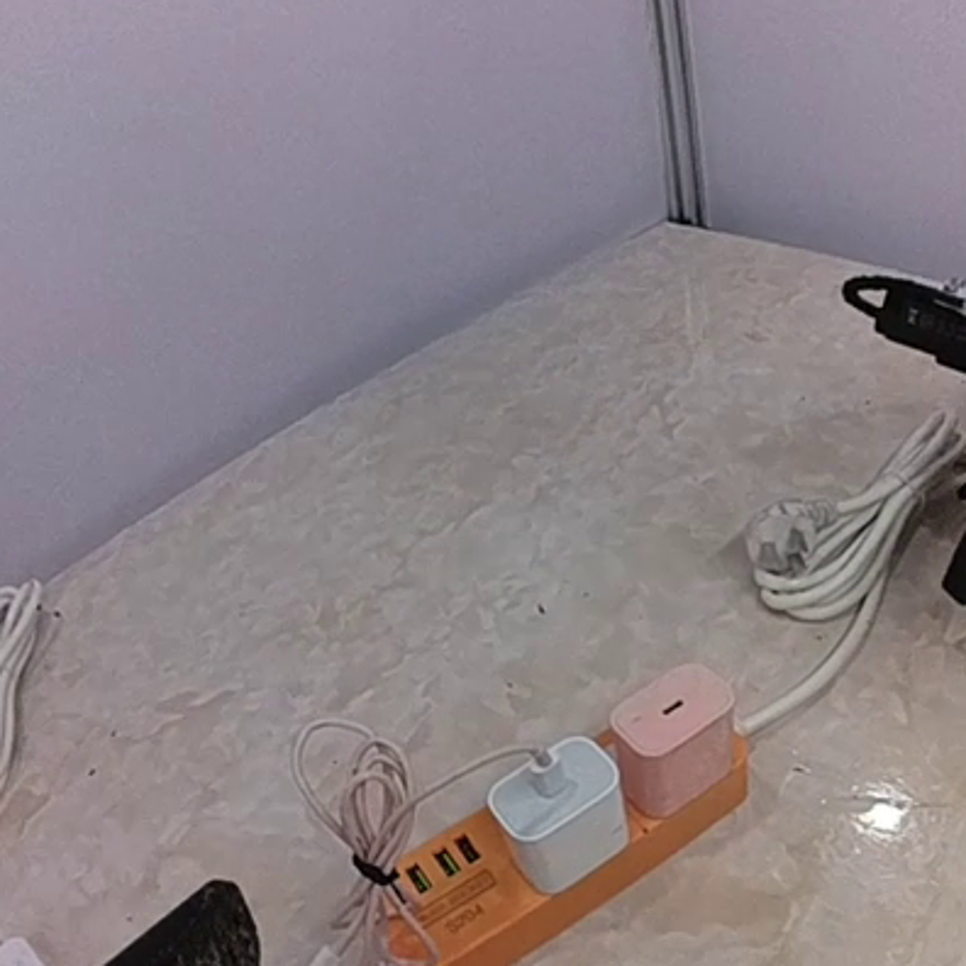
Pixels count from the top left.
### Using top-left origin pixel coordinates, which of the orange power strip or the pink charger has the maximum vertical coordinate?
the orange power strip

### When pixel columns are numbered from the right, which object has the smaller column index, the orange power strip or the pink charger?
the pink charger

### Someone meant to say 'the left one' of the pink charger and the orange power strip, as the camera sees them, but said 'the right one' by mistake. Which did they intend, the pink charger or the orange power strip?
the orange power strip

